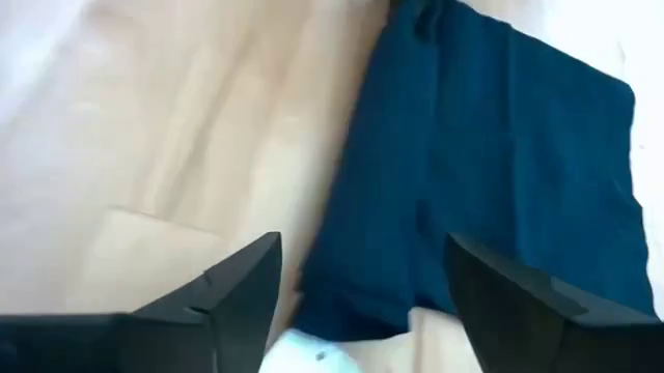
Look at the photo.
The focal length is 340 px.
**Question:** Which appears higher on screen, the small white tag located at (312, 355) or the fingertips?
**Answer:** the fingertips

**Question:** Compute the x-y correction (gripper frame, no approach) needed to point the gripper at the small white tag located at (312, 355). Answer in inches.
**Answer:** left 0.7 inches and down 2.2 inches

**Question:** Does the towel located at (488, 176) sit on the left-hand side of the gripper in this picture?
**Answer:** no

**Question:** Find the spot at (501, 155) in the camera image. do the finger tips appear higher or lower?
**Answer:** lower

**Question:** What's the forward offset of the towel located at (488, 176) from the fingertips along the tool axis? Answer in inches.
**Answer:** 3.5 inches

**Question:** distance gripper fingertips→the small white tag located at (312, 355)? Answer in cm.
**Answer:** 5.8 centimetres

